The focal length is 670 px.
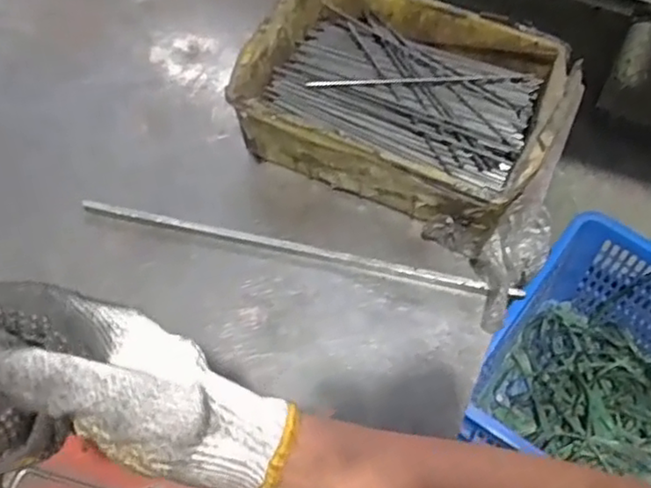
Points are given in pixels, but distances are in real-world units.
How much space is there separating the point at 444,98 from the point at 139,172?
10.46 inches

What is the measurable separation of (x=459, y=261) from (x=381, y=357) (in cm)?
10.6

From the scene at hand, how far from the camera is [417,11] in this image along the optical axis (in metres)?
0.60

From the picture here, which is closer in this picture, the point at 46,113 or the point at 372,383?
the point at 372,383

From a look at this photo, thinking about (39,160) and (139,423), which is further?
(39,160)

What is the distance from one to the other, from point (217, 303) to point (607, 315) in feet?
2.92

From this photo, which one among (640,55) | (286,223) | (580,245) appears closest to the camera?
(286,223)

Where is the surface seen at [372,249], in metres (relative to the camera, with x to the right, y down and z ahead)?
(0.040, 0.005, 0.548)

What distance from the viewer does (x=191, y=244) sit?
55.6 centimetres

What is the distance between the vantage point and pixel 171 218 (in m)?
0.56

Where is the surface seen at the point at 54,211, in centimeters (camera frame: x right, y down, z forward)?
(-21.7, -2.5, 58.0)

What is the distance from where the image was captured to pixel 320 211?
0.57 metres

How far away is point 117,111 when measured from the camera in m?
0.64

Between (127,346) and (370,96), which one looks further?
(370,96)

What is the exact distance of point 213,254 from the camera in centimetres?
55.0

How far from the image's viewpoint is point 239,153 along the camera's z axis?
607 millimetres

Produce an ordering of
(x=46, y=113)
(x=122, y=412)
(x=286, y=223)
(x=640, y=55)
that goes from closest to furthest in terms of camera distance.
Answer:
(x=122, y=412)
(x=286, y=223)
(x=46, y=113)
(x=640, y=55)

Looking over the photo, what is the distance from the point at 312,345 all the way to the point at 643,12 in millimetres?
1507

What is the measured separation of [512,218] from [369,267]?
12.6 cm

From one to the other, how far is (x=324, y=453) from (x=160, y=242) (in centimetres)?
28.6

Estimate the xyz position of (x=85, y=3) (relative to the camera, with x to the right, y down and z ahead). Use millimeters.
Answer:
(-239, -242, 727)

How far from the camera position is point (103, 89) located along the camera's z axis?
0.65 m

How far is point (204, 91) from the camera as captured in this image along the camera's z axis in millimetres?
645
